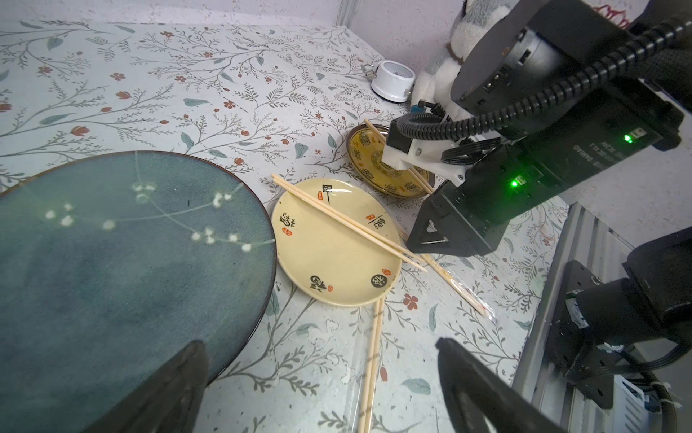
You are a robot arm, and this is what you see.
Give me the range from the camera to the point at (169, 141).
11.3 inches
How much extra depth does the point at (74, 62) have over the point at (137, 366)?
6.1 inches
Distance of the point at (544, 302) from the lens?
12.6 inches
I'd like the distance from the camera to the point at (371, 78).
21.7 inches
